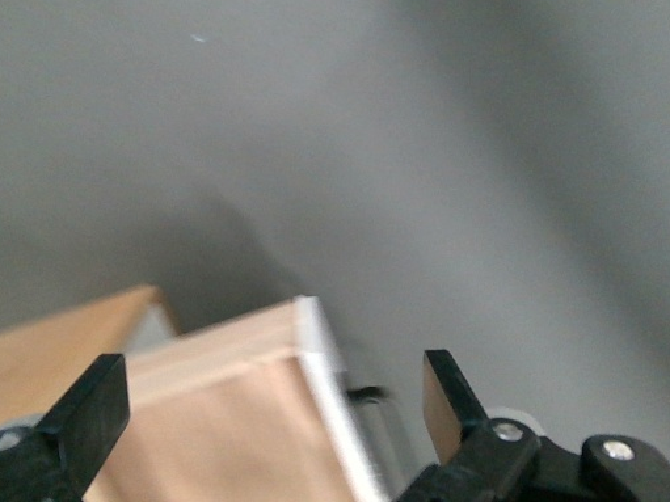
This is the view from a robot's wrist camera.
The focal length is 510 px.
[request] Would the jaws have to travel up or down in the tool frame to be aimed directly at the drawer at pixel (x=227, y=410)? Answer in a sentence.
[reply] You'd move down.
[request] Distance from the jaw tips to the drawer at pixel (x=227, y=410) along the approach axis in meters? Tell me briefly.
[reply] 0.236 m from the fingertips.
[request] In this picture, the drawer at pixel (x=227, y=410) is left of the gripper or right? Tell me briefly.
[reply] Hmm, left.
